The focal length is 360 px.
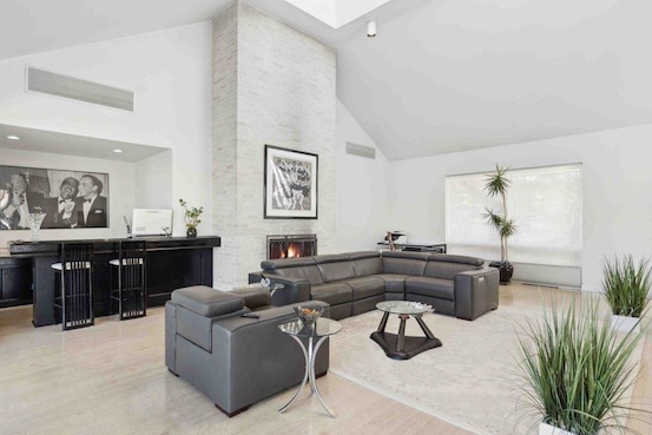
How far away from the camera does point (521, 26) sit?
5.38 m

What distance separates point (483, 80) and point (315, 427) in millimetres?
6295

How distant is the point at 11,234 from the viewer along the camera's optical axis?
5.32 metres

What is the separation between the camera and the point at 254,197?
18.8ft

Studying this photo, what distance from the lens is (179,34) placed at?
19.0 ft

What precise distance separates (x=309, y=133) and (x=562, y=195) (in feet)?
16.3

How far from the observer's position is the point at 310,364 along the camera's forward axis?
2.48 m

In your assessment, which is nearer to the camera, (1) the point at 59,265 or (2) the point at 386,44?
(1) the point at 59,265

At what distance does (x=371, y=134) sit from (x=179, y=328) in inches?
287

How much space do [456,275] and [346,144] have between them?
4.72 meters

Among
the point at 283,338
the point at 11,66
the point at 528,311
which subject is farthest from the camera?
the point at 528,311

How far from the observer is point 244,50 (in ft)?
18.6

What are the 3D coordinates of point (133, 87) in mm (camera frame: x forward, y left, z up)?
(5194, 2798, 1880)

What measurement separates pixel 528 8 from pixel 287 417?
5.87 meters

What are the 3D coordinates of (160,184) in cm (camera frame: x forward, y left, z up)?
(595, 277, 55)

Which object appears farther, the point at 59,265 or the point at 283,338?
the point at 59,265

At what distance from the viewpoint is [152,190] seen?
6.18m

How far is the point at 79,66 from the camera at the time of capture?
469cm

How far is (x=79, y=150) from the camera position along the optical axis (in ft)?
18.2

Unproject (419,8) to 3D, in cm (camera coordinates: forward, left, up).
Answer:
(569, -142, 320)

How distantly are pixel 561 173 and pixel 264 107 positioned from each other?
5.72 m

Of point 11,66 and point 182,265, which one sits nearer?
point 11,66

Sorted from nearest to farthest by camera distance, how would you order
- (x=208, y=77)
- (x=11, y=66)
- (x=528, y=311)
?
(x=11, y=66), (x=528, y=311), (x=208, y=77)
